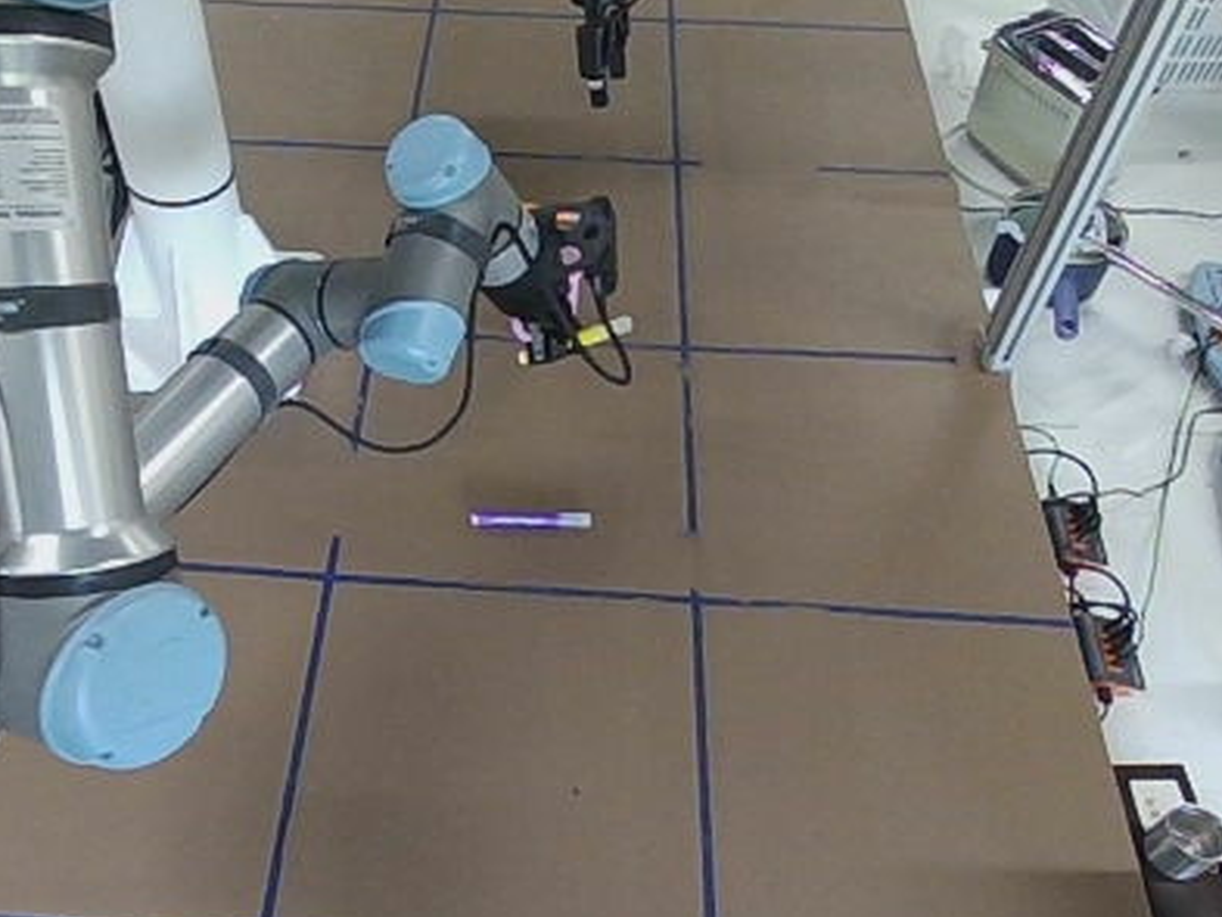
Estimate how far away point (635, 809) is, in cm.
109.8
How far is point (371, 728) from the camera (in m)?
1.150
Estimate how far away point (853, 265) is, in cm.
156.5
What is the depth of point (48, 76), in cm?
59.8
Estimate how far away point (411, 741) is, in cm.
114.2
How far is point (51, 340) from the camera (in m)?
0.638
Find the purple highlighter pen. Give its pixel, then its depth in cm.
(486, 517), 129.7 cm
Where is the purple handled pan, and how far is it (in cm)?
(1083, 281), 161.5 cm
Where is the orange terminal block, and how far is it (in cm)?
(1105, 635), 128.8 cm
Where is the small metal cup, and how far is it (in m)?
(1186, 843), 1.089 m
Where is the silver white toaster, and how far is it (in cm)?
(1036, 76), 175.0 cm
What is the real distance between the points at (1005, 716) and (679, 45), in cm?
128.9
